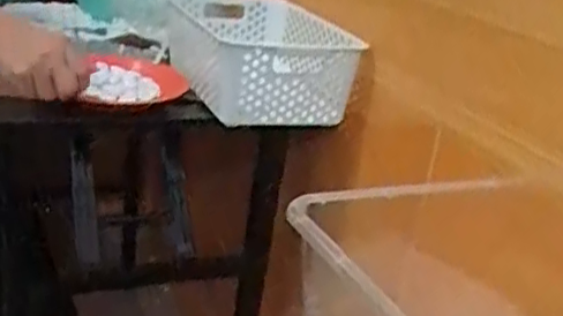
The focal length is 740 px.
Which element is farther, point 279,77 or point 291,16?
point 291,16

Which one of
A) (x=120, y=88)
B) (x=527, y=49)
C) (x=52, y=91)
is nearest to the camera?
(x=527, y=49)

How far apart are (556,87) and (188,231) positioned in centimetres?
63.1

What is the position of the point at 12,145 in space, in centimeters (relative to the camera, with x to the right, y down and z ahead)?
(-35.7, -1.6, 96.7)

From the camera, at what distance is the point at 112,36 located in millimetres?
1386

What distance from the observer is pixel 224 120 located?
1.020 m

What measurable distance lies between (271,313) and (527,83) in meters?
0.569

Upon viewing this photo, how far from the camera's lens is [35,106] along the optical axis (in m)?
0.874

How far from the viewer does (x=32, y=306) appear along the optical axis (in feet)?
4.472

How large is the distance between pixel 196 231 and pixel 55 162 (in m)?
0.283

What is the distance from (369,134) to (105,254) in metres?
0.537

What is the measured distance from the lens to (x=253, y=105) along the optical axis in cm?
94.5

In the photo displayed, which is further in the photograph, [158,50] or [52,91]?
[158,50]

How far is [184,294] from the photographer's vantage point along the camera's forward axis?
135.2 cm

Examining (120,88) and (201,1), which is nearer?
(120,88)

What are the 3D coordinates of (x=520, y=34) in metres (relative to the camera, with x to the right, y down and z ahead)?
(0.256, -0.133, 0.801)

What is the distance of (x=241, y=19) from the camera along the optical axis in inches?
49.10

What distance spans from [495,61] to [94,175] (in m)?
0.591

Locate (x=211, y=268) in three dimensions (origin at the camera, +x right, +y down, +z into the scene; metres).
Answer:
(-0.121, 0.191, 1.271)

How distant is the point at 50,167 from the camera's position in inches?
40.81

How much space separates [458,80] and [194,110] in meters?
0.379

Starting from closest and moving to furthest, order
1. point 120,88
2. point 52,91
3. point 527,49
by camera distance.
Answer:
point 527,49 → point 52,91 → point 120,88

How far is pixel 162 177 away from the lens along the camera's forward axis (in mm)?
1121
